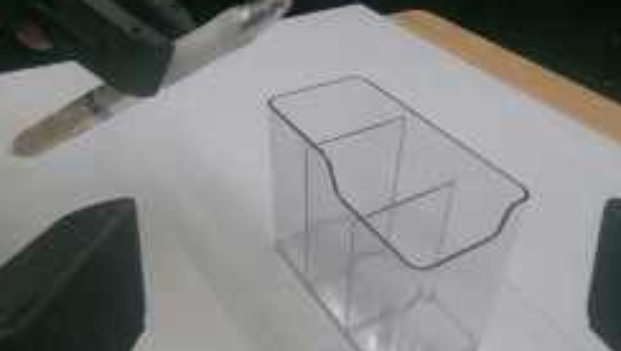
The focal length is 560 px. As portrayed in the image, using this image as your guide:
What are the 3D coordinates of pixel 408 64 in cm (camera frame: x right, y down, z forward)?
(9.9, -11.2, 56.5)

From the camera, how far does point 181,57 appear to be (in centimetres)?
17.5

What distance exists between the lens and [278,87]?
51.8 cm

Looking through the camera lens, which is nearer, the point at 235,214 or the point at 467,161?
the point at 467,161

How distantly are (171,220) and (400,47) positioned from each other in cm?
34.9

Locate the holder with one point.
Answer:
(398, 230)

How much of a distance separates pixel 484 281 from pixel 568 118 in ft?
0.983

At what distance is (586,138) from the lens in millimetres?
457

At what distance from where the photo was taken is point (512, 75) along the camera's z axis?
0.592 metres

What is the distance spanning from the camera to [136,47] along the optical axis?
16.7cm

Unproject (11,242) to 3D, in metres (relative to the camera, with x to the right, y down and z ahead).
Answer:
(-0.187, 0.042, 0.342)

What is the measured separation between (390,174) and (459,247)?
0.056 metres

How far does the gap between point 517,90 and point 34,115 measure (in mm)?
434

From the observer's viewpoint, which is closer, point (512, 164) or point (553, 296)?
point (553, 296)

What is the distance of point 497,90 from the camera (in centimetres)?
52.4

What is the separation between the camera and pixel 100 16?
0.165 meters

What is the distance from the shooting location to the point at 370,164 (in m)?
0.292

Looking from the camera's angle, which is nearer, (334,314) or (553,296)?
(334,314)
